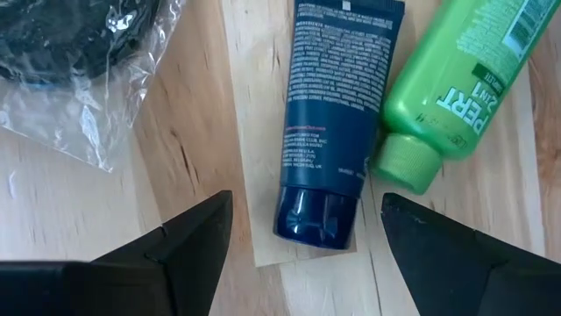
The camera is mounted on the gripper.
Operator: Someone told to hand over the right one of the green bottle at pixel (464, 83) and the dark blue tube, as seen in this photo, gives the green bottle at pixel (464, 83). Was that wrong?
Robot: No
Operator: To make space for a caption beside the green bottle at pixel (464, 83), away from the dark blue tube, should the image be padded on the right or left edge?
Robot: Right
